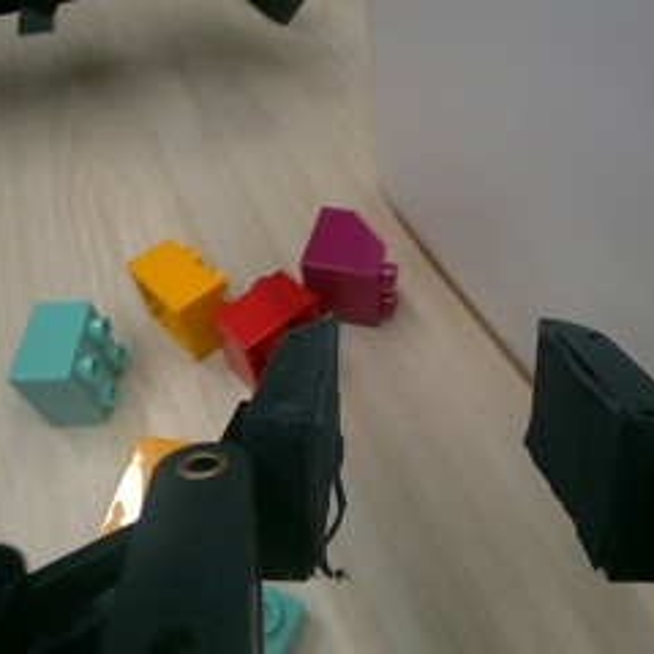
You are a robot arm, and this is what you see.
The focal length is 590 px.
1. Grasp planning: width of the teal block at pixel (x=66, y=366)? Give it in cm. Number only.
3.4
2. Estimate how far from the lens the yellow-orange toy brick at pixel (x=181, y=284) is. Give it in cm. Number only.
20.7
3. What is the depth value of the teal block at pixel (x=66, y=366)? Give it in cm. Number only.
18.6
